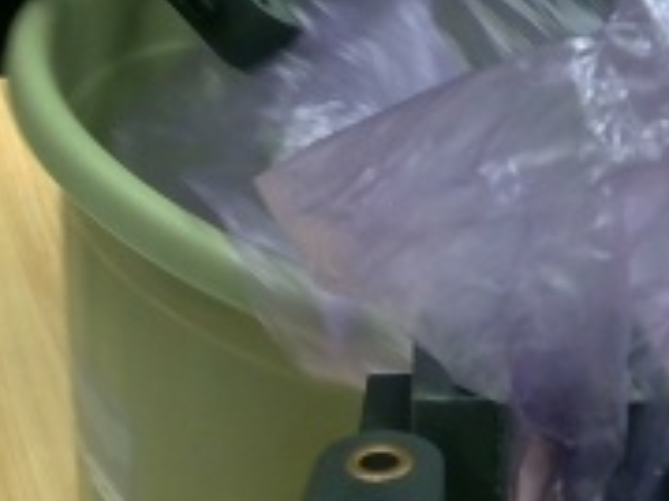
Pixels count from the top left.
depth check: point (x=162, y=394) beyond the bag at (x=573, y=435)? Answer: yes
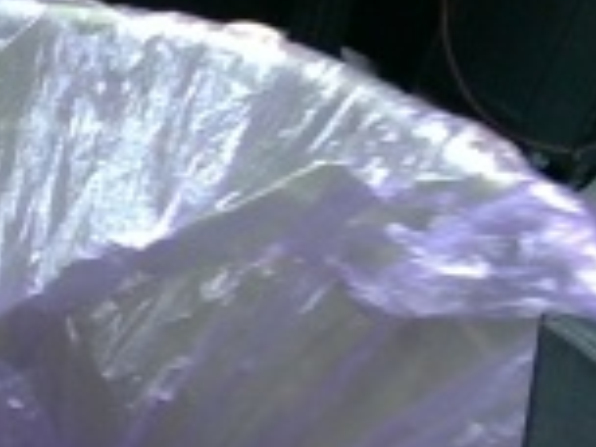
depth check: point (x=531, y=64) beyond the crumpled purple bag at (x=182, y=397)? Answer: yes
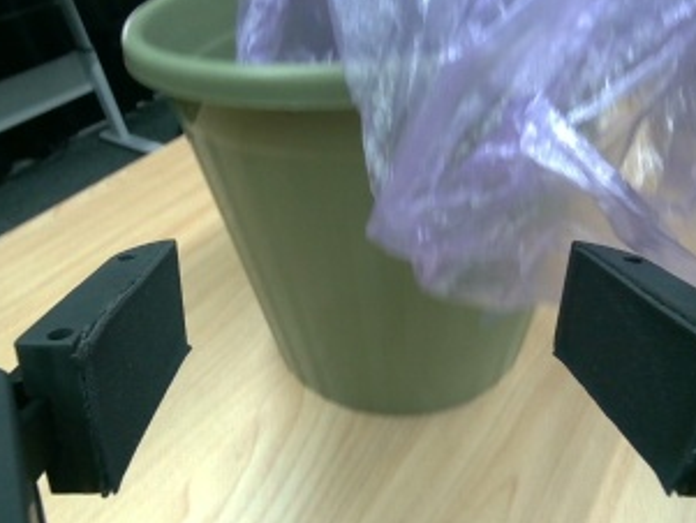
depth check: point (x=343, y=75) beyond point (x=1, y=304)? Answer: no
